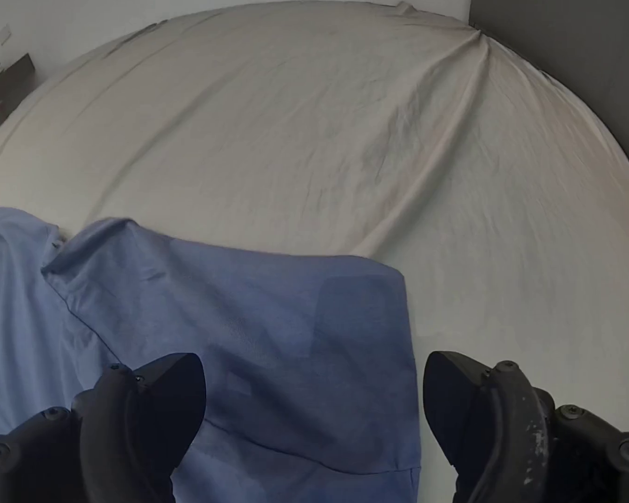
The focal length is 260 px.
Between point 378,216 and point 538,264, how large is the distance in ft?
0.416

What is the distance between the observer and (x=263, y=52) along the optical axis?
339mm

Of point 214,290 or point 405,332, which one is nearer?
point 405,332

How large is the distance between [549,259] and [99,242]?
0.383 metres

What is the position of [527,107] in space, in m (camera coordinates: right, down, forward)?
(0.314, -0.206, 0.262)

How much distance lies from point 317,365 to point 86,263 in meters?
0.211

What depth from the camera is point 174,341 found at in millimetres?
166

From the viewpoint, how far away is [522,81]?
0.320 metres

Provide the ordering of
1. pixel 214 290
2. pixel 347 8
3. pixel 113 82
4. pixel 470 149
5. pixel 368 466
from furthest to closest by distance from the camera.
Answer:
pixel 347 8
pixel 113 82
pixel 470 149
pixel 214 290
pixel 368 466

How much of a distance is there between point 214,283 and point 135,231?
91 mm

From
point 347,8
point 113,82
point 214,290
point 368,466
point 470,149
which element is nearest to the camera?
point 368,466

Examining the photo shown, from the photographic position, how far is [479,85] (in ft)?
0.922

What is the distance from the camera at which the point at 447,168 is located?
191mm

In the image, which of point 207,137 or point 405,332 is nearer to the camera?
point 405,332

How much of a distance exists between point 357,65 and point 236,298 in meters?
0.330

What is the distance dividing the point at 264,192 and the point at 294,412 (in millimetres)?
148

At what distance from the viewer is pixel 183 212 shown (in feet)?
0.574

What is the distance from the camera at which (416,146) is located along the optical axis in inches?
8.05

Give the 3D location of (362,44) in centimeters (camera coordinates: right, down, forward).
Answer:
(8.1, -35.1, 35.2)

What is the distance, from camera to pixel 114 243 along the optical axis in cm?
20.0

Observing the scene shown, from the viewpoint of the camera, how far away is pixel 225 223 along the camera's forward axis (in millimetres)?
169

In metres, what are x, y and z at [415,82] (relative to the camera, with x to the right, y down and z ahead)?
(0.128, -0.211, 0.270)
